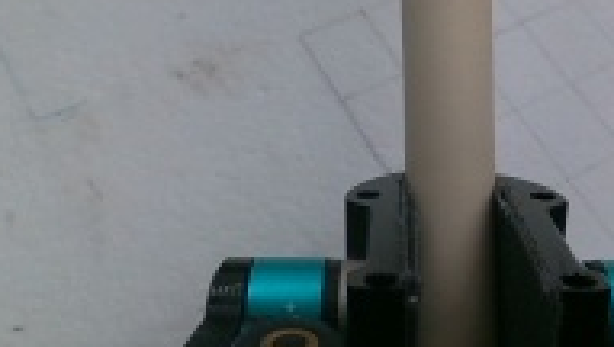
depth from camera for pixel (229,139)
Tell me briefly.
The camera is separated from pixel (229,139) by 7.1 inches.
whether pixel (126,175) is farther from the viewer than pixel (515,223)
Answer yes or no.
yes
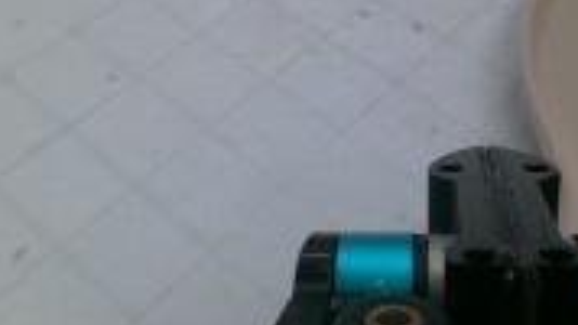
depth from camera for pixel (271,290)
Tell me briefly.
The camera is separated from pixel (271,290) by 5.6 inches.
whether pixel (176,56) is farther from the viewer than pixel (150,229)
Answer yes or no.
yes
